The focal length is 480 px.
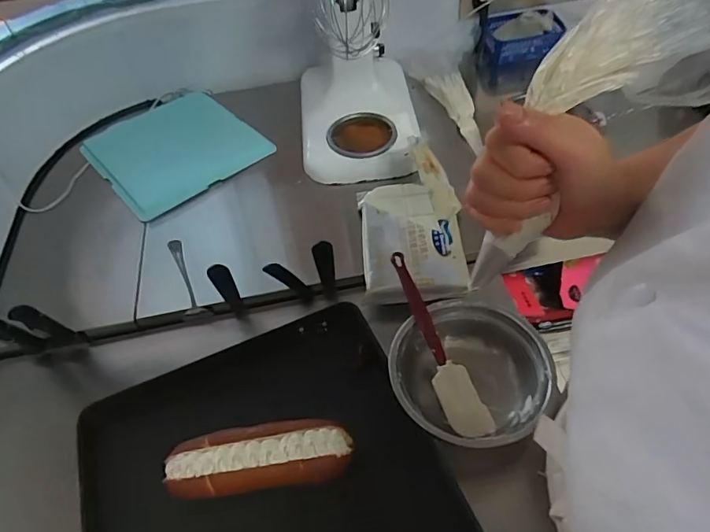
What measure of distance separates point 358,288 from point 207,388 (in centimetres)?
26.5

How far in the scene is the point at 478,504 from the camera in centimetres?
51.4

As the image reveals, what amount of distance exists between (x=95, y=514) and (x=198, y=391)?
17.9cm

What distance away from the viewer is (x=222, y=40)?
1083 millimetres

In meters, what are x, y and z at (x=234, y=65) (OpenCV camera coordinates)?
(-0.291, -0.483, 1.166)

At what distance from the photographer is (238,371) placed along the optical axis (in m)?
0.68

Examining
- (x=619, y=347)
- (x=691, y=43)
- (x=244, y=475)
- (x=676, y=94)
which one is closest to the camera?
(x=619, y=347)

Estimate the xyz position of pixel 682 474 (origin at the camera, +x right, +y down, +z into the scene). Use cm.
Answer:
(13.3, 8.4, 19.6)

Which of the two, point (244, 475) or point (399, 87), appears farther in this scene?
point (399, 87)

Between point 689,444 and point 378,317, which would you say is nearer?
point 689,444

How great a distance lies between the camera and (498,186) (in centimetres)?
31.5

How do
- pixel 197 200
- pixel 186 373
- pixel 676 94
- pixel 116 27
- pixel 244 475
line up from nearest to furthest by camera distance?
pixel 676 94 → pixel 244 475 → pixel 186 373 → pixel 197 200 → pixel 116 27

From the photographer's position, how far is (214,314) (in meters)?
0.75

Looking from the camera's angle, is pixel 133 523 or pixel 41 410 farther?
pixel 41 410

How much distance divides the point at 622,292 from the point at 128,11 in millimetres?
1079

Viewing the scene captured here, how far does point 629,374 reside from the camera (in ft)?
0.78

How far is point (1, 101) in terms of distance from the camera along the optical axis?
1.22 m

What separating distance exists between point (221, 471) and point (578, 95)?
50.7cm

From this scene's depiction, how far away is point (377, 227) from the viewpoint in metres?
0.77

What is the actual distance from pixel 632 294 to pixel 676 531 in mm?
119

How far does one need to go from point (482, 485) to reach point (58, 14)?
1.12m

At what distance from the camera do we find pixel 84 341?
2.429ft

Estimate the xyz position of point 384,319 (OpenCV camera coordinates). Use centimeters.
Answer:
(4.5, 8.2, 74.4)
